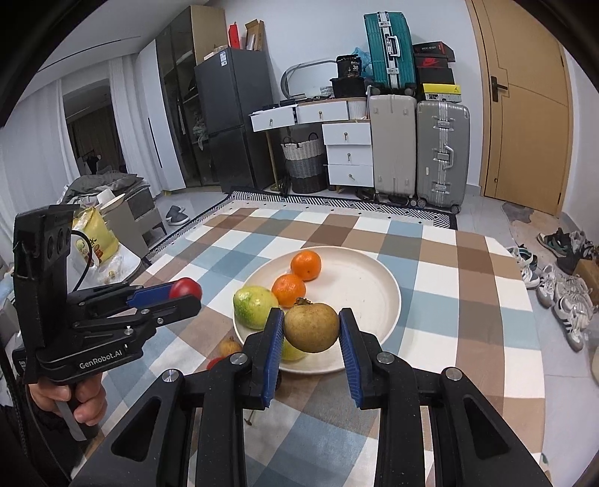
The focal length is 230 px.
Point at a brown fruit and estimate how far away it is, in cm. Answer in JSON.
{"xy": [310, 327], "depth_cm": 10.3}
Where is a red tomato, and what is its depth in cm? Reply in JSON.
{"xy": [186, 286], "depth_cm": 17.4}
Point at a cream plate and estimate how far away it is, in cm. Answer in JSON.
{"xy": [354, 281], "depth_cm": 30.2}
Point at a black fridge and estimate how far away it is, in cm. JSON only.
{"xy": [234, 81], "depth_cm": 139.9}
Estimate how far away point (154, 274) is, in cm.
39.3
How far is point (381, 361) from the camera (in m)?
0.076
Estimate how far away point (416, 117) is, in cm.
110.2
